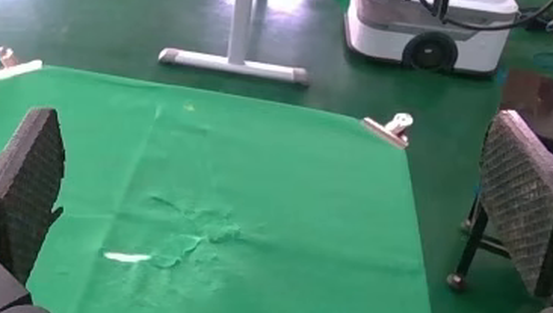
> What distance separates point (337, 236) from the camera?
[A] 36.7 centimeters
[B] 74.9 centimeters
B
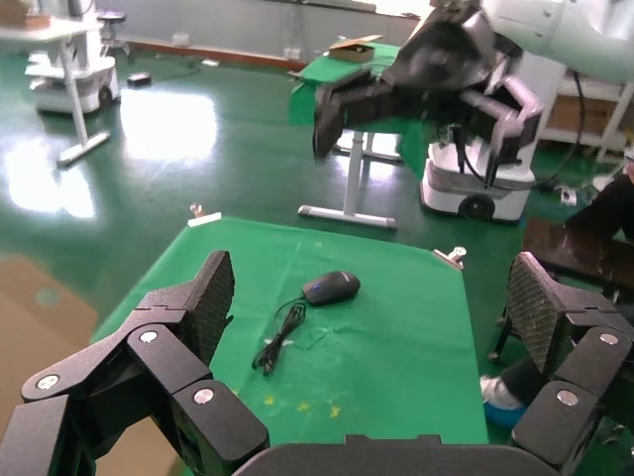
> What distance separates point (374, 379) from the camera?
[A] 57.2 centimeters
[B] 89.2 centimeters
A
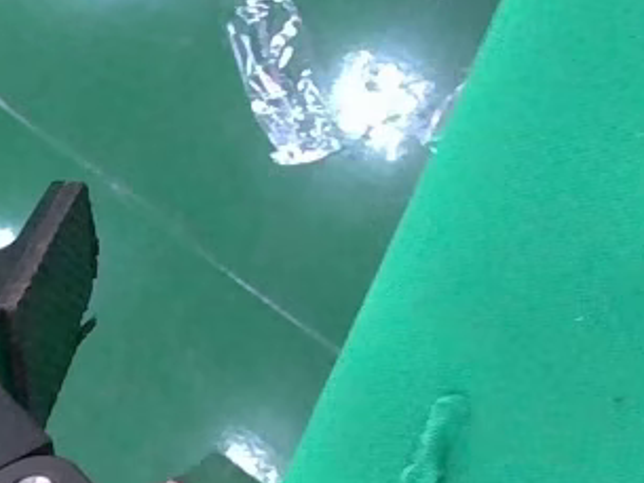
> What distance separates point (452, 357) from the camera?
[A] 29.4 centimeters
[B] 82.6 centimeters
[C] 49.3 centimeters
A
